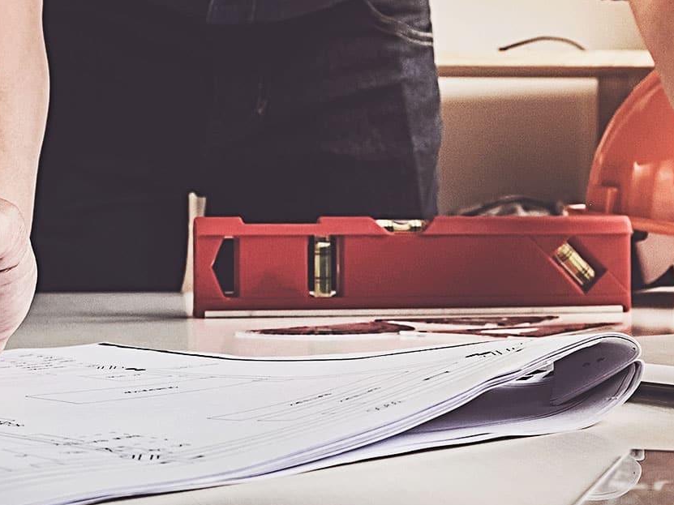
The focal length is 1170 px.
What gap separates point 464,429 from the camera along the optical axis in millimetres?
371

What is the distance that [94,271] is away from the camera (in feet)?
3.93

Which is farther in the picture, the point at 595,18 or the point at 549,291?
the point at 595,18

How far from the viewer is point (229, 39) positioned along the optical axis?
1128 millimetres

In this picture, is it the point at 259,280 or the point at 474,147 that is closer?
the point at 259,280

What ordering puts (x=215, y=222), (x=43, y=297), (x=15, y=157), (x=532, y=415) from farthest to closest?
(x=43, y=297) > (x=215, y=222) > (x=15, y=157) > (x=532, y=415)

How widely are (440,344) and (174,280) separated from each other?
2.03ft

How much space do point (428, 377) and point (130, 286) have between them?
84 cm

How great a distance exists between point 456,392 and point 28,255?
30 centimetres

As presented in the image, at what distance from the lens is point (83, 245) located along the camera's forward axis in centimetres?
118

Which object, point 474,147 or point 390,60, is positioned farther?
point 474,147

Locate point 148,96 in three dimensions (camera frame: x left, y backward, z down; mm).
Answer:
(185, -1140, -152)

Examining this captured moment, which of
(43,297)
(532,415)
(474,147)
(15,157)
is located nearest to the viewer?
(532,415)

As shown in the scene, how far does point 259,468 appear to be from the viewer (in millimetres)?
310

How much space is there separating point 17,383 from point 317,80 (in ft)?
2.38

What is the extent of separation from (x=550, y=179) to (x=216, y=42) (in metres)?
1.07

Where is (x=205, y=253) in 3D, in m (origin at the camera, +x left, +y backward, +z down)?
(0.09, -0.83, 0.00)

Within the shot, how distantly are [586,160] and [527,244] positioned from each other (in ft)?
4.10

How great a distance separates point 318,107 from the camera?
46.1 inches

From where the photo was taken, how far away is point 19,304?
56 cm

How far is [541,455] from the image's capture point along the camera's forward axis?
0.35 metres

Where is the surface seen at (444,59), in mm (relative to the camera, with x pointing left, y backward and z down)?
(-168, -1839, -303)

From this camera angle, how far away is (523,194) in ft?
6.71
